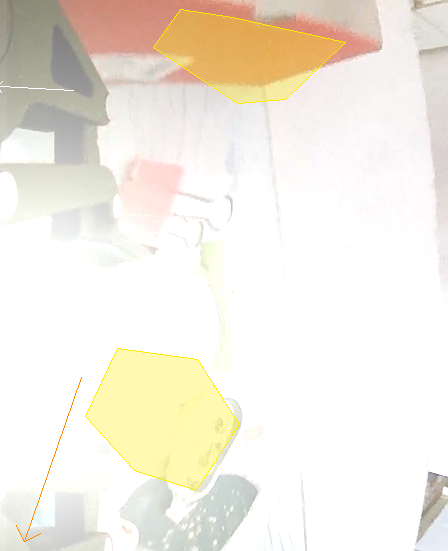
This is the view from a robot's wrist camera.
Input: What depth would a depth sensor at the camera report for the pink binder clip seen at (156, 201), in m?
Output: 0.249
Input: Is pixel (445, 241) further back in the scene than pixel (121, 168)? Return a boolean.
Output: true
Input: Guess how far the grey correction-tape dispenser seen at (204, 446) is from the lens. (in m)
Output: 0.281
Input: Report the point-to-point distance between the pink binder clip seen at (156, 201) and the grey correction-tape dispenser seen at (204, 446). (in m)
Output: 0.158
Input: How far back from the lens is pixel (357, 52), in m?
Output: 0.247
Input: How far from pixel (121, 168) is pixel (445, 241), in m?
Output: 1.100
